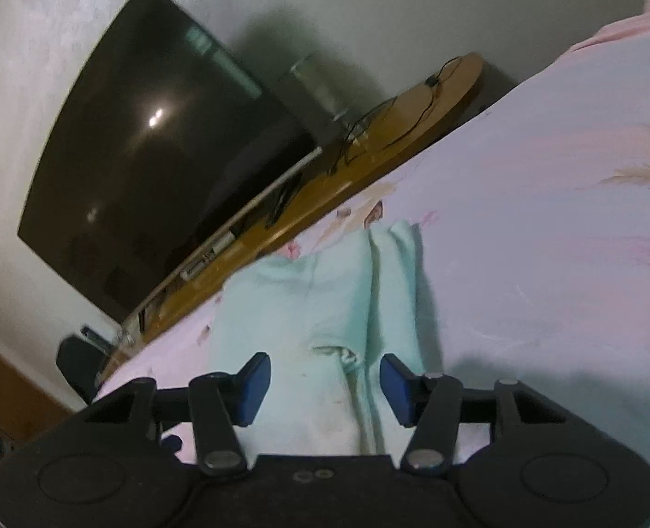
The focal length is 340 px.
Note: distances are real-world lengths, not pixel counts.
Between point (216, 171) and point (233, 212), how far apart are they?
13.9 centimetres

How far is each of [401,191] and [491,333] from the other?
0.715ft

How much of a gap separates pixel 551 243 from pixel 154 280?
1.260 metres

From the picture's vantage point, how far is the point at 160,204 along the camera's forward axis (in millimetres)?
969

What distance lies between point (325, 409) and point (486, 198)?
0.659ft

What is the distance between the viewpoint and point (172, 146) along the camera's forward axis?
33.54 inches

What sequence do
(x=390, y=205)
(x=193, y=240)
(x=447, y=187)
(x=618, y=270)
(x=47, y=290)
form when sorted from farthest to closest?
(x=47, y=290)
(x=193, y=240)
(x=390, y=205)
(x=447, y=187)
(x=618, y=270)

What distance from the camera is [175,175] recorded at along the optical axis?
0.908m

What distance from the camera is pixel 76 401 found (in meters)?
2.371

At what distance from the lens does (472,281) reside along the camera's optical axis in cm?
20.6

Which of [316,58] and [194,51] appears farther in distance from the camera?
[316,58]

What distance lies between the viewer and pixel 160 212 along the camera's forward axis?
38.82 inches

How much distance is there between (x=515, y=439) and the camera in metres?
0.055

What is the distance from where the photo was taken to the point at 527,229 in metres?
0.199

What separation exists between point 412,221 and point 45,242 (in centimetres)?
144.7

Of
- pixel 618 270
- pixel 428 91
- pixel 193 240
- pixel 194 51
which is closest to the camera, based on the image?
pixel 618 270

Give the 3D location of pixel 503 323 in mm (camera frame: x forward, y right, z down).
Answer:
(169, 100, 33)

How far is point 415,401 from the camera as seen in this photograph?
94 mm

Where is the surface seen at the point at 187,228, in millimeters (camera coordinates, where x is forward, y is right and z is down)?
(1025, -438, -117)

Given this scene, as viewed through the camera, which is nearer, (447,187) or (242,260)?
(447,187)

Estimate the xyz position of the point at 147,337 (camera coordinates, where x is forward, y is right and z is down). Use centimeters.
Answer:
(113.1, -66.6, 27.0)

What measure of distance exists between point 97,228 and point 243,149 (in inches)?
25.04
